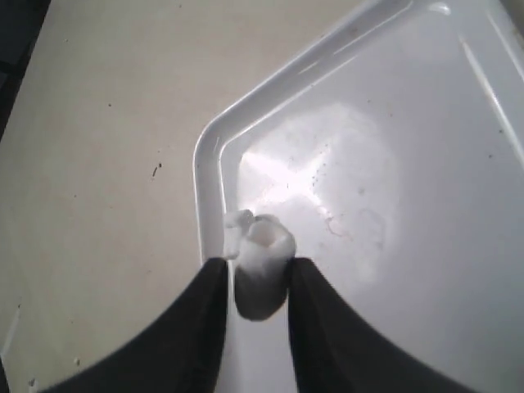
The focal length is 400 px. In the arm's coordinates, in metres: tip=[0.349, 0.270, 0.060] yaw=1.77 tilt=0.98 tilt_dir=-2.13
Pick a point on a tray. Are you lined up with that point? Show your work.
Tray: pixel (379, 143)
Where the gripper would land if it went straight down: (380, 287)
Offset right in the image: about 0.002 m
Offset up in the image: about 0.062 m
Image right, in the arm's axes = (cos(yaw), sin(yaw)) = (cos(1.77), sin(1.77)) = (-0.198, 0.980)
Image up, in the arm's axes = (-sin(yaw), cos(yaw)) = (-0.980, -0.198)
Move = offset right * image right + offset up * image up = 0.002 * (-0.198, 0.980) + 0.062 * (-0.980, -0.198) = (-0.061, -0.010) m
Target = tip + move = (0.349, 0.270) + (-0.061, -0.010) = (0.288, 0.260) m
Length of the move = sqrt((-0.061)^2 + (-0.010)^2) = 0.062 m
Lined up (within 0.02 m)? 0.062 >= 0.02, so no
